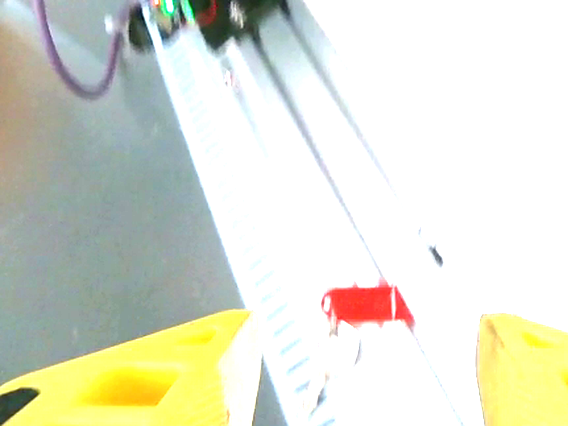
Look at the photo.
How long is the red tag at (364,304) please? around 45 mm
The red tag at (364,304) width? around 20 mm
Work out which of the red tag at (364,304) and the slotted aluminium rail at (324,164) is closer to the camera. the red tag
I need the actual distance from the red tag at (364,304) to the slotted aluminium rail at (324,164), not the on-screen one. around 88 mm
